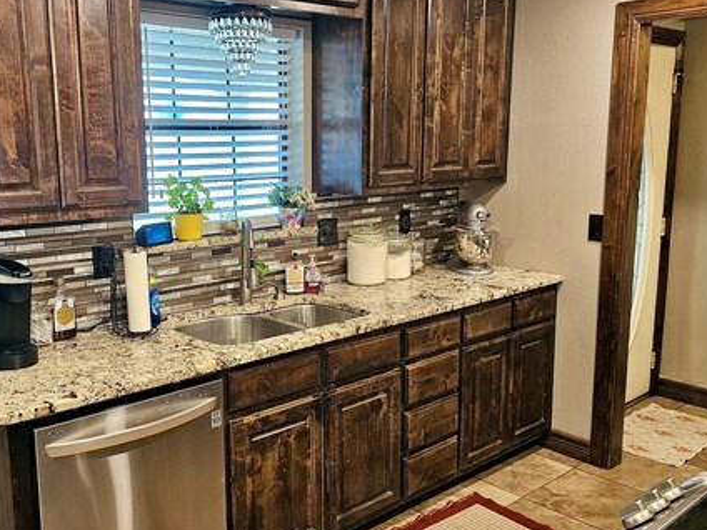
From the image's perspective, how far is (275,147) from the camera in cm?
344

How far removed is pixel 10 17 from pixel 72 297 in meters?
0.99

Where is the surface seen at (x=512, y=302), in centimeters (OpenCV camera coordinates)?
(75, 18, 354)

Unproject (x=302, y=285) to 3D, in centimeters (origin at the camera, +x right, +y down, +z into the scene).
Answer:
(-23, 9, 331)

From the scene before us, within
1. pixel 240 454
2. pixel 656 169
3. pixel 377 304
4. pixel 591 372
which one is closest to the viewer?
pixel 240 454

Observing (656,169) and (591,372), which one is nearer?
(591,372)

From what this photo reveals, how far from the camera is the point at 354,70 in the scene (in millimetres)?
3242

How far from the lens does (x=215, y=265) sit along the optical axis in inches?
121

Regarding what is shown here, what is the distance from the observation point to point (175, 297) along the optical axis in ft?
9.64

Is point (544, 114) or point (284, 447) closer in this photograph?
point (284, 447)

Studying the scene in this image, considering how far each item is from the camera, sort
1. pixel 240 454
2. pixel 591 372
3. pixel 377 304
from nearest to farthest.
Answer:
pixel 240 454 → pixel 377 304 → pixel 591 372

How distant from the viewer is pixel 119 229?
273 cm

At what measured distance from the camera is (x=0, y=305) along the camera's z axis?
210 cm

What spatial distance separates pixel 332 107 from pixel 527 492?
1982mm

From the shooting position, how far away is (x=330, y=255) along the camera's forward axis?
3548 mm

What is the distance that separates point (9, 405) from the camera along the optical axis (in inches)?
73.8

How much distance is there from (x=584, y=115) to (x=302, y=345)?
1.94 m

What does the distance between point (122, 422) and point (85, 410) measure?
0.38 feet

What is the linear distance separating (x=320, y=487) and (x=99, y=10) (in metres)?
1.85

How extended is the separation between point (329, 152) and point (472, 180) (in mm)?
816

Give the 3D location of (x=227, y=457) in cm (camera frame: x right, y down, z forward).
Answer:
(-42, 64, 241)

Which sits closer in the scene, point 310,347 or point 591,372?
point 310,347

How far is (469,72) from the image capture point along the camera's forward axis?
3.65 m
